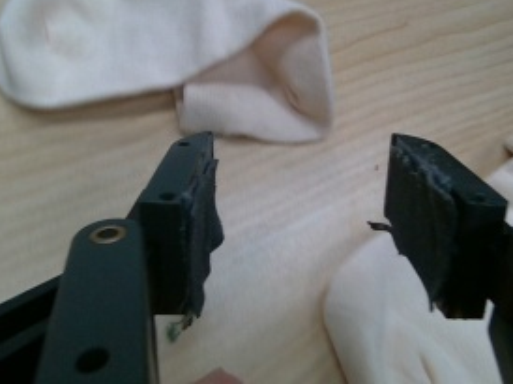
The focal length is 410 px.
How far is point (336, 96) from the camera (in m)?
0.185
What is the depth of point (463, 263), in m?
0.074
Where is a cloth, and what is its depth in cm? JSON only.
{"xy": [146, 23], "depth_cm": 17.2}
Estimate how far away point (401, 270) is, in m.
0.139
